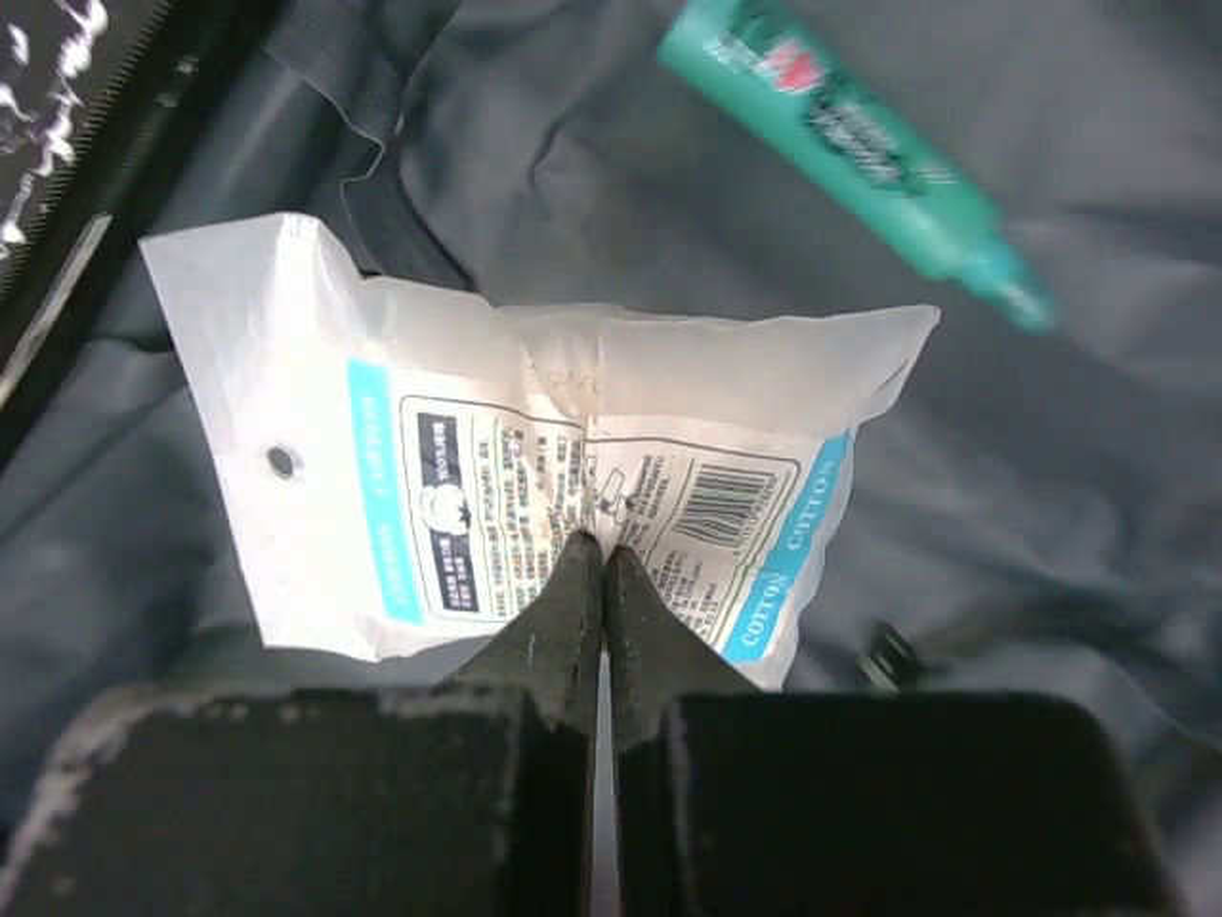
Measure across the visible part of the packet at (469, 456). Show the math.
True span ≈ 13.3 cm
Opposite edges: (203, 418), (842, 511)
Apparent span = √((842 − 203)² + (511 − 418)²) = 646 px
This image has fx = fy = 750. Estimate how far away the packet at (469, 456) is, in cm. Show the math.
Distance from the camera = focal length × true span / apparent span = 750 × 13.3 / 646 = 15.4 cm
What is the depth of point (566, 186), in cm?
25.7
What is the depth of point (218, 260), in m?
0.142
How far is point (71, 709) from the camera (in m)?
0.248
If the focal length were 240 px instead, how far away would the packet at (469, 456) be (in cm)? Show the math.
Distance from the camera = focal length × true span / apparent span = 240 × 13.3 / 646 = 4.9 cm
